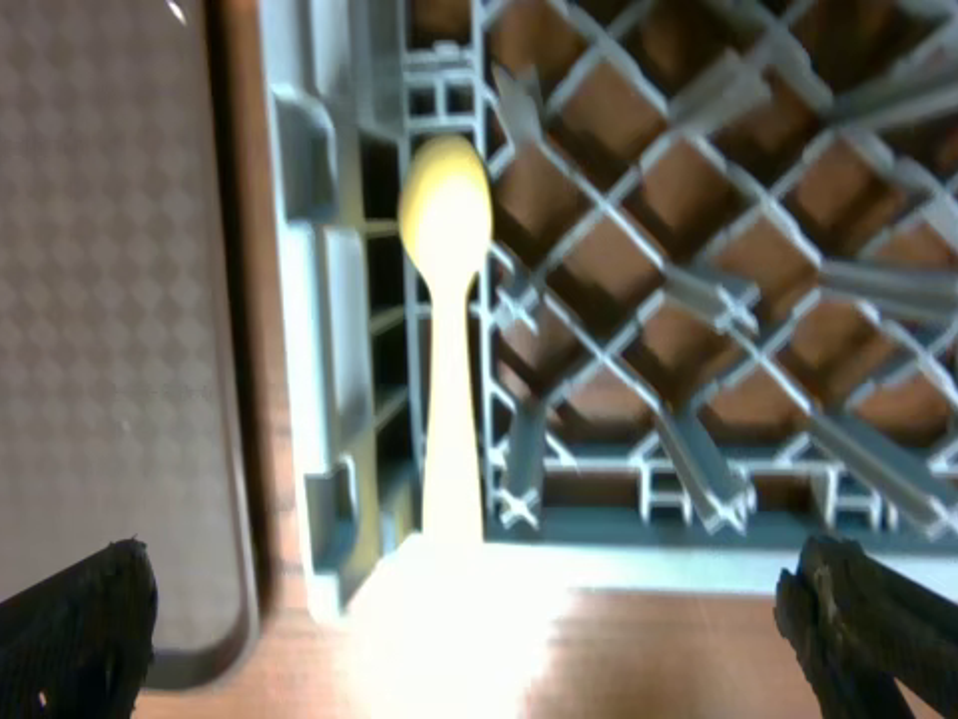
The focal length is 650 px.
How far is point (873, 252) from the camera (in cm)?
22.9
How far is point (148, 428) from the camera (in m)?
0.29
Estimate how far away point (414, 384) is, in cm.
25.5
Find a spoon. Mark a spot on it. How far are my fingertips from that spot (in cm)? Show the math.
Where the fingertips would meet: at (459, 595), depth ≈ 9.5 cm
Spoon: at (448, 212), depth ≈ 22.7 cm
Forward = object depth − fingertip depth = 22.7 − 9.5 = 13.2 cm
Right of the fingertips ≈ -0.4 cm
Down from the fingertips ≈ -8.5 cm
Distance = √(forward² + right² + down²) = √(13.2² + (-0.4)² + (-8.5)²) = 15.7 cm
